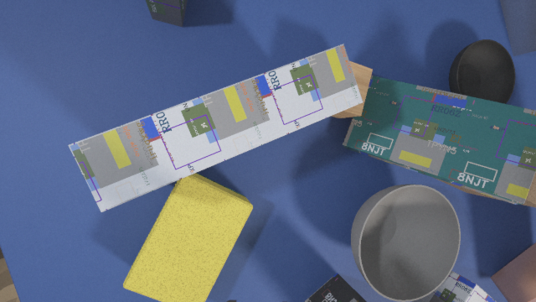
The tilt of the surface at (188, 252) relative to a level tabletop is 0 deg.
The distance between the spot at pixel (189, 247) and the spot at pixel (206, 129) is 13.7 cm.
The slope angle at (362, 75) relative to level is 0 deg.
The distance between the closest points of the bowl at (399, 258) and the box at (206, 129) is 10.3 cm.
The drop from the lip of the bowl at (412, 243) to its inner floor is 5.7 cm.
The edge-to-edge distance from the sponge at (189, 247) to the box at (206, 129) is 0.7 cm.
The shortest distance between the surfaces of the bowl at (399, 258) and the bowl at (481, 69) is 11.4 cm.
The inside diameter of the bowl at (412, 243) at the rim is 11.3 cm.
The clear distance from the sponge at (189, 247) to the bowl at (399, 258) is 10.3 cm.
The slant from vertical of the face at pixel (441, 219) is 18 deg.
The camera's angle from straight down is 14 deg.
